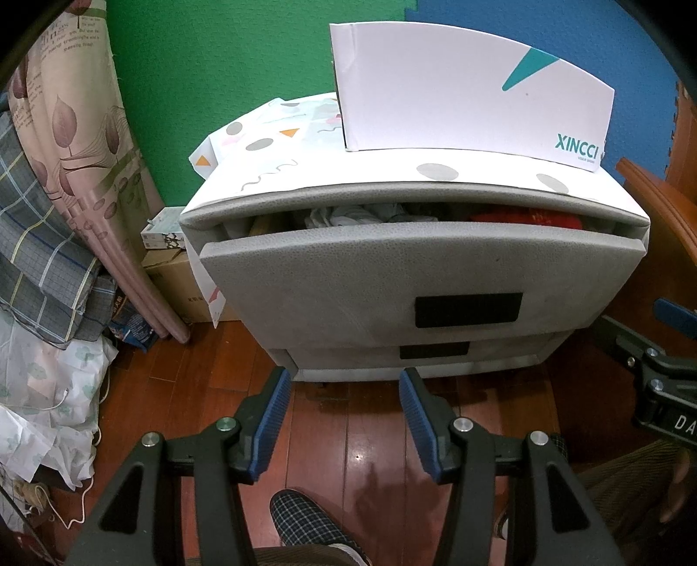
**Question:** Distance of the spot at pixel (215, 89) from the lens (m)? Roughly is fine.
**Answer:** ~0.40m

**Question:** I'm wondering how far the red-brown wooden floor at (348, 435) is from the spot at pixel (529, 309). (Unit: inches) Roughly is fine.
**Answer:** ~16in

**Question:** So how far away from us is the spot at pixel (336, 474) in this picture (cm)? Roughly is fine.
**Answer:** ~44cm

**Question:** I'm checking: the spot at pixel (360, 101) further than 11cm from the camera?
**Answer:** yes

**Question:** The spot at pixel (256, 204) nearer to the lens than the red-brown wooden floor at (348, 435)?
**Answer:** yes

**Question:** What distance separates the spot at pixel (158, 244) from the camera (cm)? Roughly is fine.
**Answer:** ~55cm

